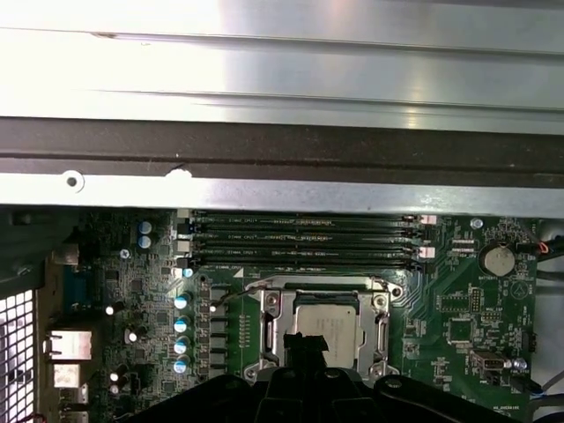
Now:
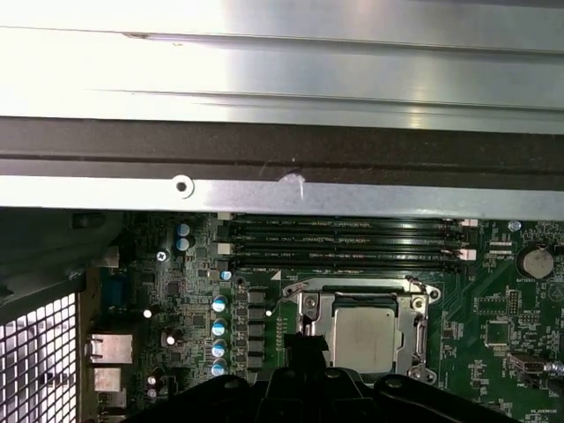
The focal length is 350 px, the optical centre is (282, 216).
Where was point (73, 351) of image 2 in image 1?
[30, 347]
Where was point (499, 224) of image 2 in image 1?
[462, 222]
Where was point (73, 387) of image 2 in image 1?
[30, 383]
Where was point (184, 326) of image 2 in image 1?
[148, 323]
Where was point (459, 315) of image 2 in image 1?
[422, 313]
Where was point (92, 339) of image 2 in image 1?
[52, 336]
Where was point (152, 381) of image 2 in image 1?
[115, 377]
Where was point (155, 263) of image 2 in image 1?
[119, 261]
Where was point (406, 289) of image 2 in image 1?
[368, 287]
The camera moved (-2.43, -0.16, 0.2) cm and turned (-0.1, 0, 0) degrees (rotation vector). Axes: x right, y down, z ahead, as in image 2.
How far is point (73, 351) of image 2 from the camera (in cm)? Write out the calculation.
In image 1: (30, 347)
Lens distortion: small
With the camera's turn undone = (30, 347) rotated by (0.1, 0, 0) degrees = (30, 346)
Parallax in x = 30 − 73 = -43 px
Pixels from centre = 30 − 282 = -252 px
Depth = (focal length × move right − pixels from centre × move ahead) / parallax = (350 × (-2.43) − (-252) × 0.2) / (-43) = (-850.5 − (-50.4)) / (-43) = -800.1 / (-43) = 18.6 cm
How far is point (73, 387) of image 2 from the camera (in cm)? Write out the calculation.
In image 1: (30, 383)
Lens distortion: small
With the camera's turn undone = (30, 383) rotated by (0.1, 0, 0) degrees = (30, 382)
Parallax in x = 30 − 73 = -43 px
Pixels from centre = 30 − 282 = -252 px
Depth = (focal length × move right − pixels from centre × move ahead) / parallax = (350 × (-2.43) − (-252) × 0.2) / (-43) = (-850.5 − (-50.4)) / (-43) = -800.1 / (-43) = 18.6 cm
